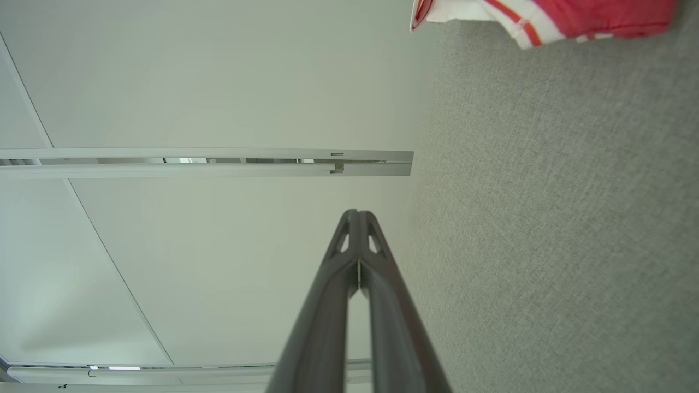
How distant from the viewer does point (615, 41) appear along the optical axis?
4.53 inches

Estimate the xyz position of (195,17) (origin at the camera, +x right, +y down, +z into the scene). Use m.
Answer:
(-0.273, -0.317, 0.470)

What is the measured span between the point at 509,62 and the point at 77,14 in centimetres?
68.9

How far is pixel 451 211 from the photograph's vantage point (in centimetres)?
27.6

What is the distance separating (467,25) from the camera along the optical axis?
24.7 centimetres

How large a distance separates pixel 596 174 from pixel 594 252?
0.125 feet

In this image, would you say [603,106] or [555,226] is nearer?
[603,106]

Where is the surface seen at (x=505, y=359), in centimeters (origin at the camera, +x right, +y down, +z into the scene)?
(11.6, 12.1, 19.3)

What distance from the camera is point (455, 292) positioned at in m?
0.268

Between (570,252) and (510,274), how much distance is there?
0.175 feet

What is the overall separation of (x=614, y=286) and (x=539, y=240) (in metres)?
0.045

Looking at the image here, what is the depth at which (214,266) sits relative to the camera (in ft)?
2.390

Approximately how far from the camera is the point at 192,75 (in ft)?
1.675

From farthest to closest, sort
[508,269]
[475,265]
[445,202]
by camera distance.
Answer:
[445,202]
[475,265]
[508,269]

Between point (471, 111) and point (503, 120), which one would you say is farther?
point (471, 111)

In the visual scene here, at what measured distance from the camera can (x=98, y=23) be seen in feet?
1.503

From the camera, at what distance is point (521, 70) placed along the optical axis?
6.89 inches
